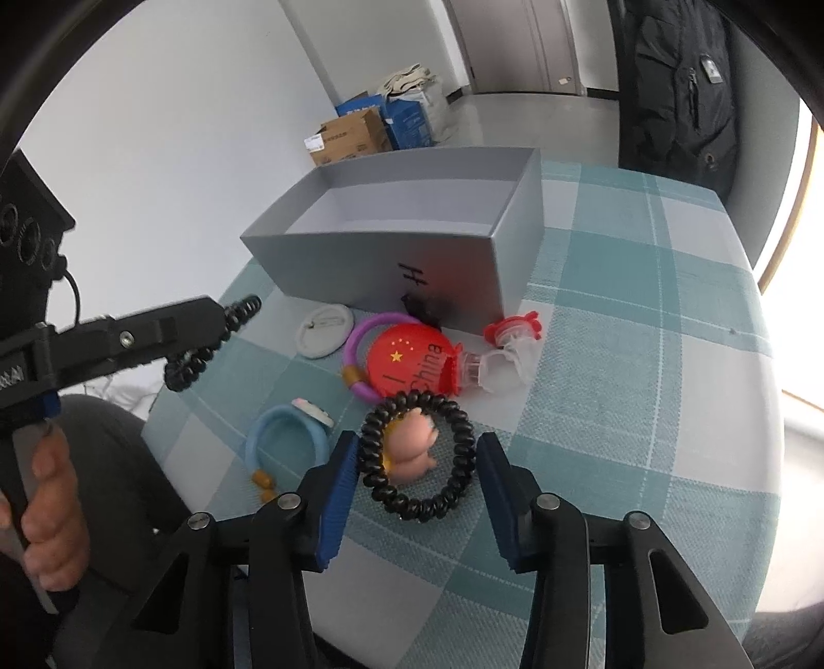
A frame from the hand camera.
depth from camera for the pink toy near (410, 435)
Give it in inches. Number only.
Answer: 4.6
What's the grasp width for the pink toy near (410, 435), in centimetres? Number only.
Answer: 1.8
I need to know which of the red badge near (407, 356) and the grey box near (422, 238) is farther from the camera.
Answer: red badge
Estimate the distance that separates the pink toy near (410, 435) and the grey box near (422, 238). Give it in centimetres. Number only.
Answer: 7.7
